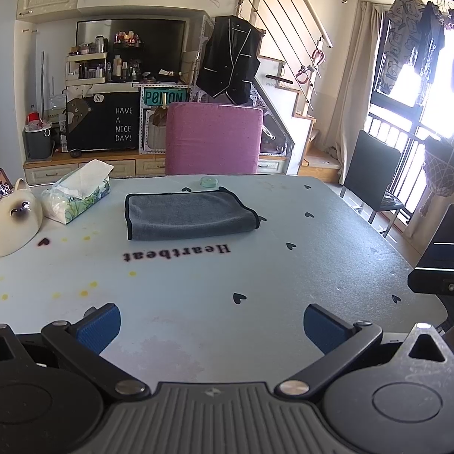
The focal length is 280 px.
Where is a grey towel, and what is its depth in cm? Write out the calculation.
Location: (215, 212)
Opposite edges: (126, 218), (251, 209)
Size in the image = sqrt((251 - 126)^2 + (218 - 209)^2) = 125 px
Physical size: about 29.7 cm
Depth = focal length * physical size / size in the image = 280 * 29.7 / 125 = 66.5 cm
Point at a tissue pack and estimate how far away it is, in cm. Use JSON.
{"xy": [85, 186], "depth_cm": 60.8}
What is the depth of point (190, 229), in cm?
59.5
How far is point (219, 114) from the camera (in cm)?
191.4
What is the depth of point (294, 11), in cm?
163.7
